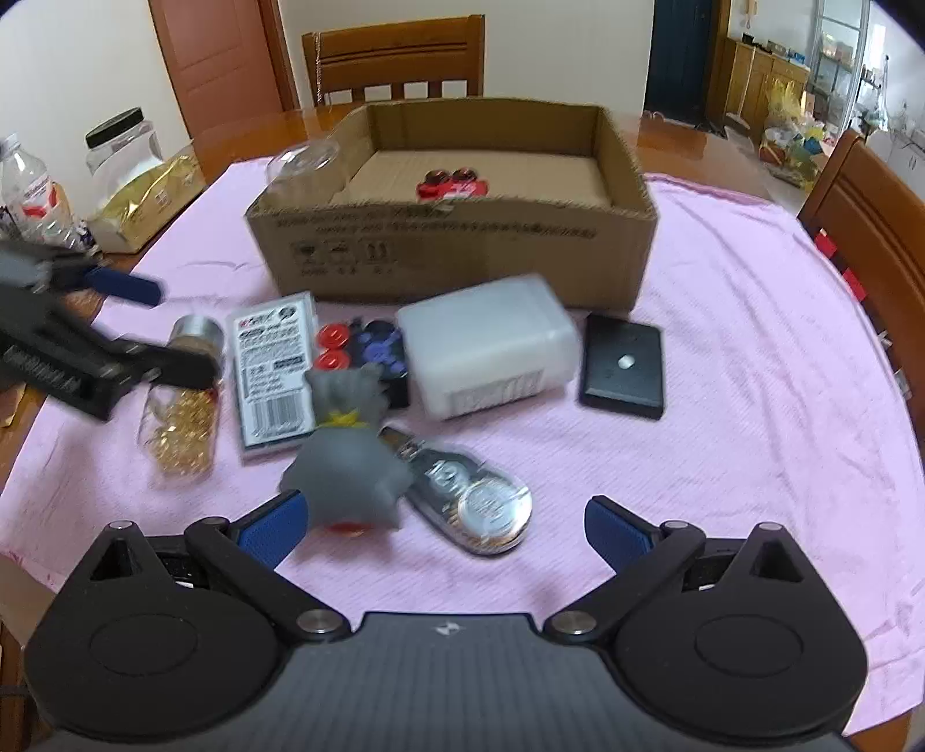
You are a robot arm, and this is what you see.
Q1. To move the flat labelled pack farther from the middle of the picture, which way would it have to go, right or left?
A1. left

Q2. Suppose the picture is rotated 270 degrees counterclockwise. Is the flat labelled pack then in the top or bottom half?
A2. top

